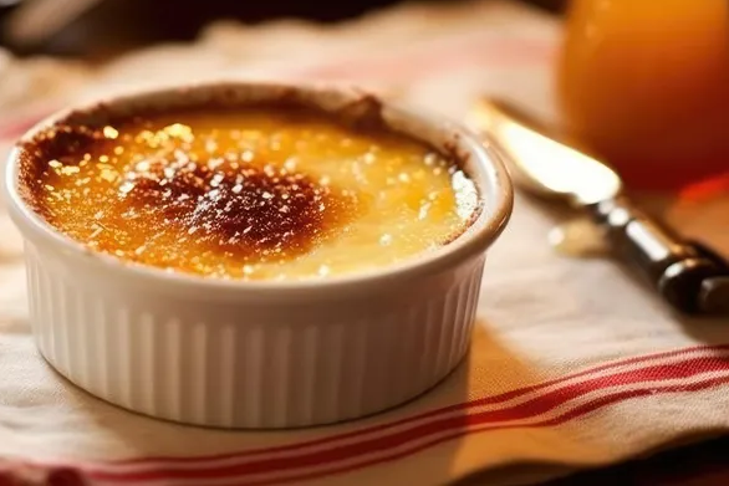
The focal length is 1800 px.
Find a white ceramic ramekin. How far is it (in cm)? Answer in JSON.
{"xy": [260, 321], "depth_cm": 34.8}
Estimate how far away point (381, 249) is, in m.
0.379
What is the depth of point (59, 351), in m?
0.369
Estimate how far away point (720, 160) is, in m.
0.455
